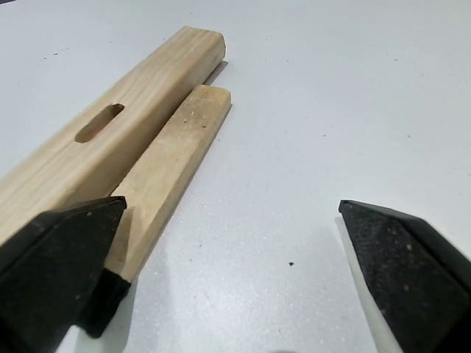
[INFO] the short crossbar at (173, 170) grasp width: 1.1 in
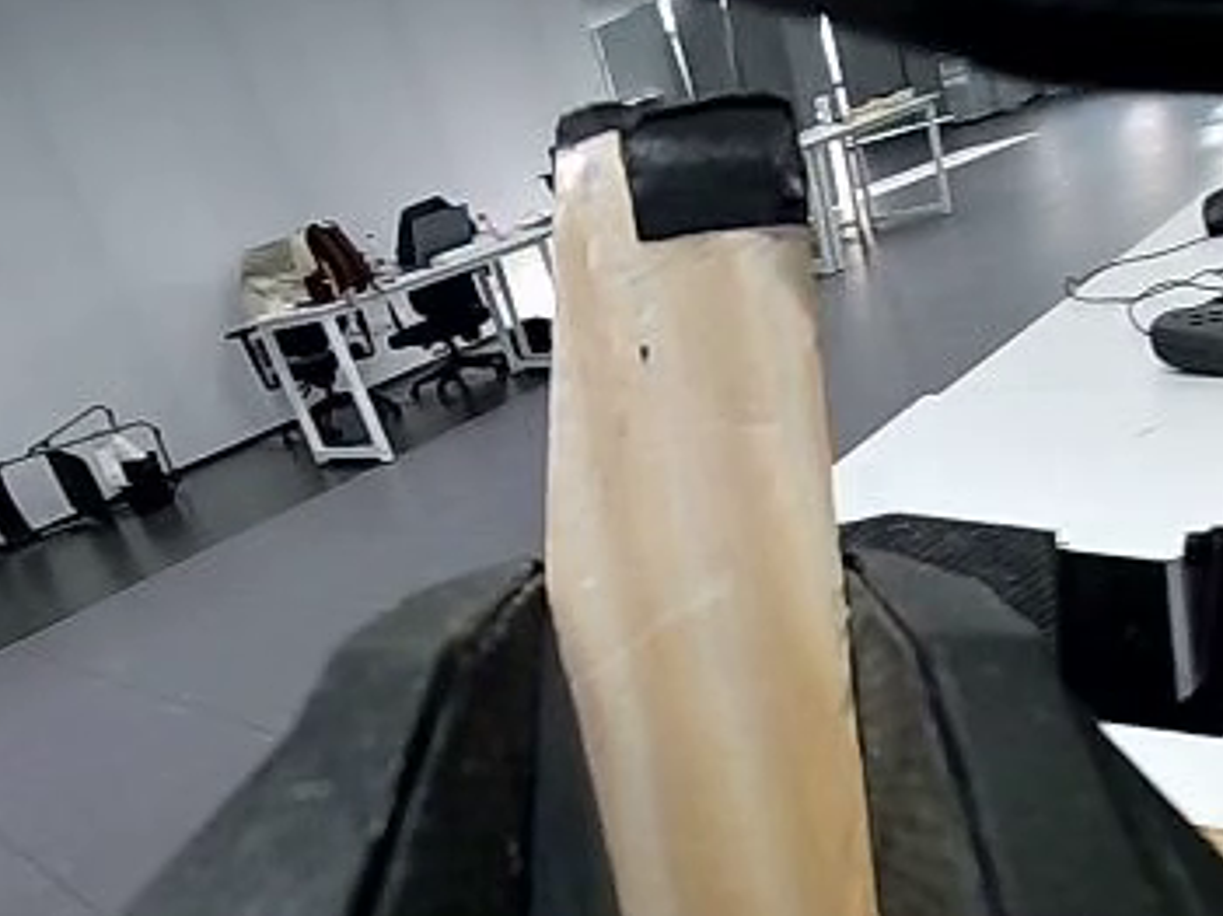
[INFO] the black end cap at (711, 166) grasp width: 0.7 in
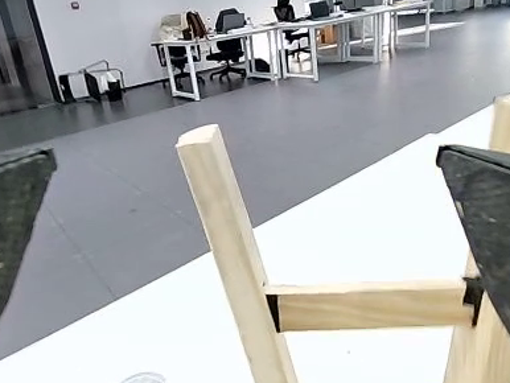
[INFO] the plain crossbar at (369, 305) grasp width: 0.9 in
